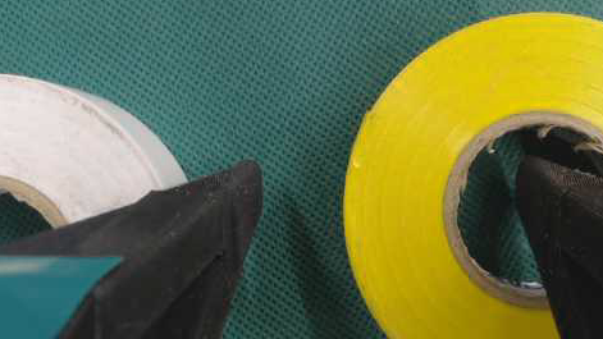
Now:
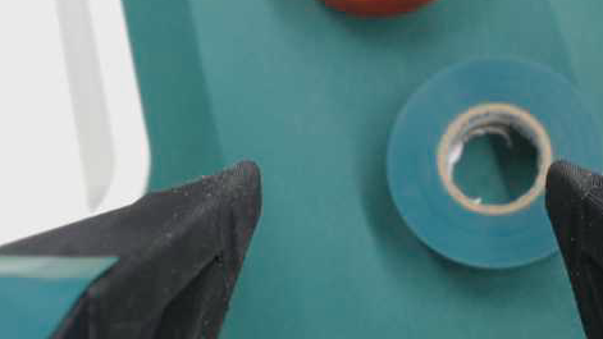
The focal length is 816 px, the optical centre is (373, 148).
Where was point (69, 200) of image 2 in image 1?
out of view
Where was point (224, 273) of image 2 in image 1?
on the gripper
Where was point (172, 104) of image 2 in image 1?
out of view
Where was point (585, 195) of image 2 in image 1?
on the gripper
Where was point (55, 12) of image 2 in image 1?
out of view
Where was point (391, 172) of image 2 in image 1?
out of view
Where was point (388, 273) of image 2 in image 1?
out of view
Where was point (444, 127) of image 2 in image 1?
out of view
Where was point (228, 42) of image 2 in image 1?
out of view
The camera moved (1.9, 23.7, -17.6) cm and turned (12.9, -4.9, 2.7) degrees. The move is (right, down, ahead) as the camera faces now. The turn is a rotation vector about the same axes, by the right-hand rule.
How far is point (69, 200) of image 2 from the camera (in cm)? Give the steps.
In image 1: out of view, so can't triangulate
Depth ≈ 30.1 cm
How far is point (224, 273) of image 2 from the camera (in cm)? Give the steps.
In image 1: it moves with the camera, so can't triangulate
Depth ≈ 14.7 cm
